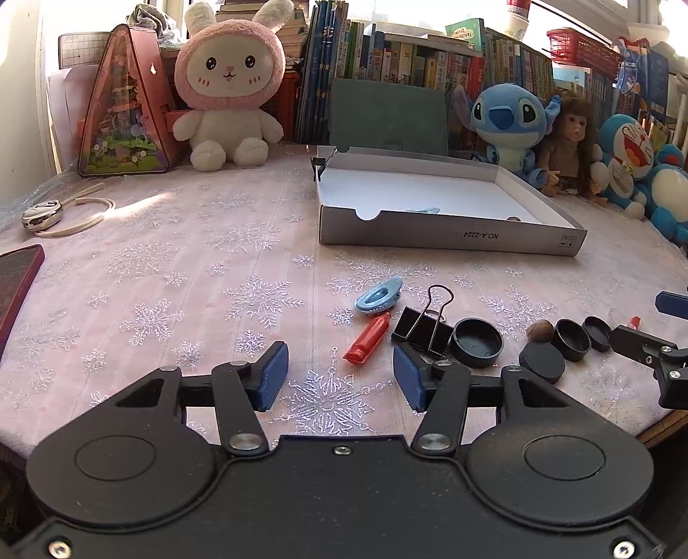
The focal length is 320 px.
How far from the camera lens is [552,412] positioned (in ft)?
0.201

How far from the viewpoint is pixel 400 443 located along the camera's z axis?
60 millimetres

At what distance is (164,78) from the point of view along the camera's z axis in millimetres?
410

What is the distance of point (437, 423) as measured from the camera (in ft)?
0.216

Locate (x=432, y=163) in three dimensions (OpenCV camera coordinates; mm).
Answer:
(140, -166, 466)

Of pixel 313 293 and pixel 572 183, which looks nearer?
pixel 313 293

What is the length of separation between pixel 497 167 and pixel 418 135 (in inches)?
6.08

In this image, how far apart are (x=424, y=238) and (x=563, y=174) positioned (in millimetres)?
490

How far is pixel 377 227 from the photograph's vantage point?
26.7cm

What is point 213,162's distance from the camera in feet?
1.359

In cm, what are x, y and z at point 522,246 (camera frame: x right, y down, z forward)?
(18.4, -2.4, 29.0)

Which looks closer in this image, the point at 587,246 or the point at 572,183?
the point at 587,246

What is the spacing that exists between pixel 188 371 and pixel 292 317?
0.072m

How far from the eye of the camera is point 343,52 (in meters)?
0.499

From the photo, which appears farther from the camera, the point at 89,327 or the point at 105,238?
the point at 105,238

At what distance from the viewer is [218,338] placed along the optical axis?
176mm

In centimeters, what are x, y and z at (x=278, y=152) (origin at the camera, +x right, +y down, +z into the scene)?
(-10.7, -19.9, 51.1)

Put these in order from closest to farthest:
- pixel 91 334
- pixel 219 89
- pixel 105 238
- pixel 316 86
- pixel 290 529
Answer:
pixel 290 529, pixel 91 334, pixel 105 238, pixel 219 89, pixel 316 86

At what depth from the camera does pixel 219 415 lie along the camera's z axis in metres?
0.068

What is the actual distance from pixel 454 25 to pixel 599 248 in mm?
613

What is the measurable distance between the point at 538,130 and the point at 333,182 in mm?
393

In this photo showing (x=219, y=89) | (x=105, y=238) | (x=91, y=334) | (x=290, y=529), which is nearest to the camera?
(x=290, y=529)
